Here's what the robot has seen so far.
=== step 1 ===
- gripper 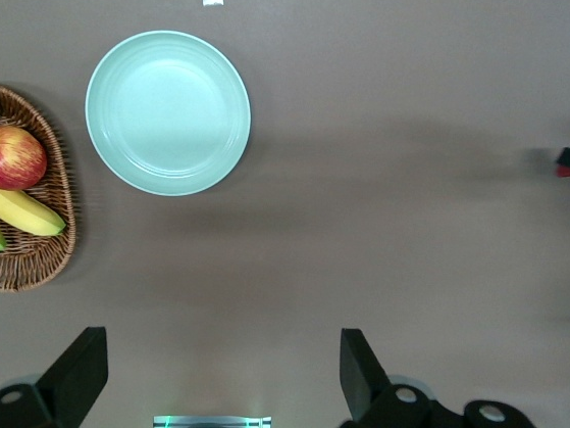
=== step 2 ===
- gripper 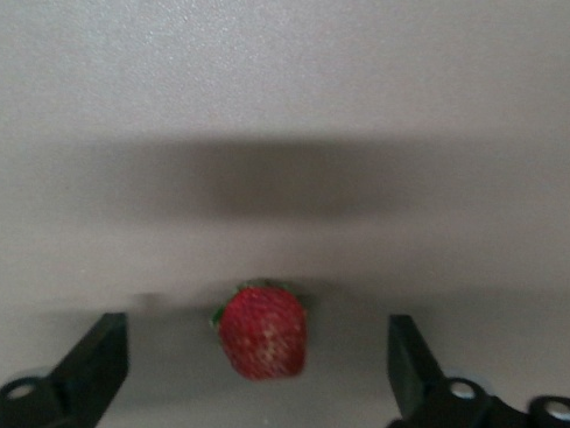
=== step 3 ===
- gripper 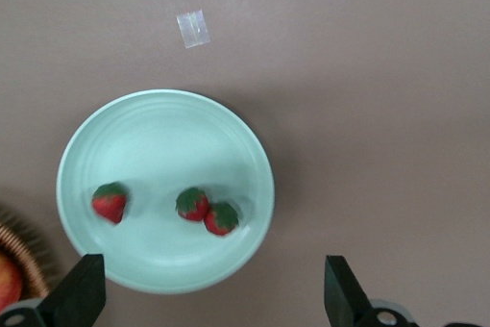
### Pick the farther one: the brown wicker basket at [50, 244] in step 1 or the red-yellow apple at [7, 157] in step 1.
The brown wicker basket is the more distant one.

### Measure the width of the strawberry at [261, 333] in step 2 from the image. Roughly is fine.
32 millimetres wide.

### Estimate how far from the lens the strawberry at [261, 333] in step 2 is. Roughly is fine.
The depth is 152 millimetres.

